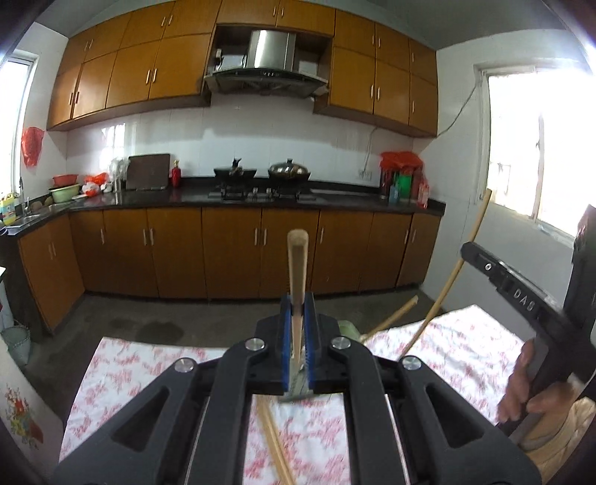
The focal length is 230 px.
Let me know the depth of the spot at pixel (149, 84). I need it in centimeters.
106 cm.
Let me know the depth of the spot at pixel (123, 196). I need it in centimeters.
135 cm.
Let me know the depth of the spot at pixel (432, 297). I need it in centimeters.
183 cm.
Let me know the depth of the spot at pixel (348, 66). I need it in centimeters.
132 cm.
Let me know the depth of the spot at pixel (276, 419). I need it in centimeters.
31 cm.
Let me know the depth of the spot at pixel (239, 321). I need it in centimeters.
144 cm.
